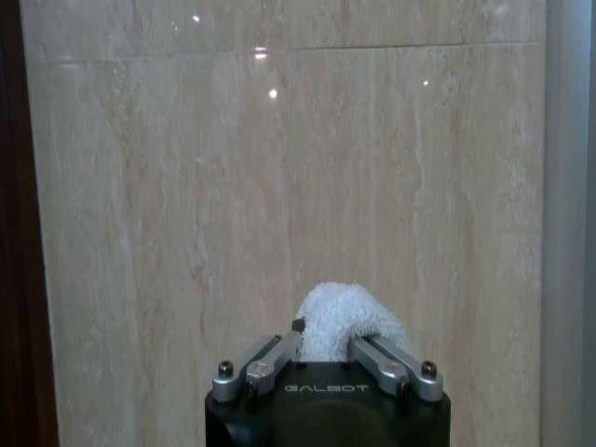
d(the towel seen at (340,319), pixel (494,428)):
9.8 inches
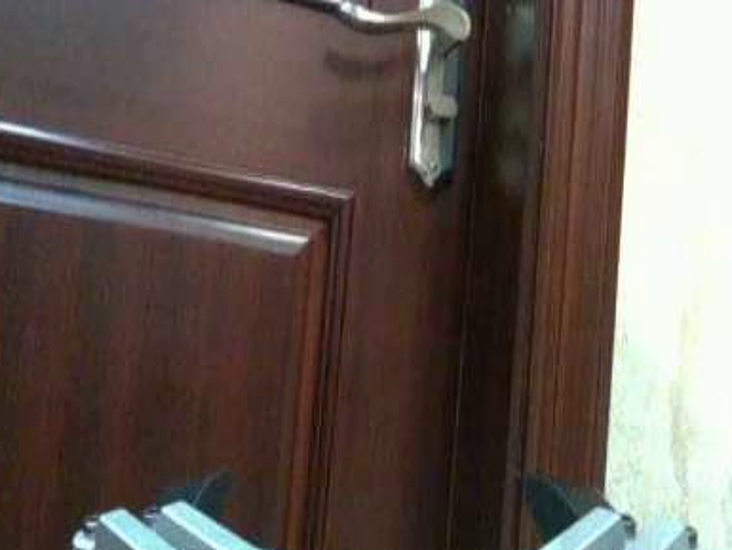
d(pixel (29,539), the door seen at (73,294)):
5.7 inches
